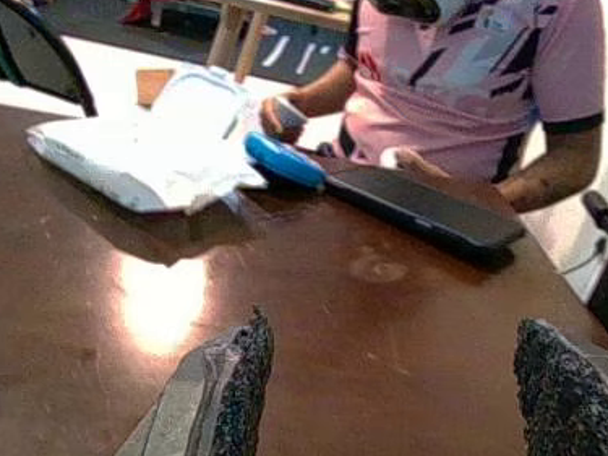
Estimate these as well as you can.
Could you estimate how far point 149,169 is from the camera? About 42.5 centimeters.
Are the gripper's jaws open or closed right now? They're open.
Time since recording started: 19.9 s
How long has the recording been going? It has been going for 19.9 seconds.
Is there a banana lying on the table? No, there isn't.
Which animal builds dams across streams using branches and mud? The beaver.
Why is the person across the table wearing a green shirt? The shirt is actually mostly pink, with dark and pale patterns.
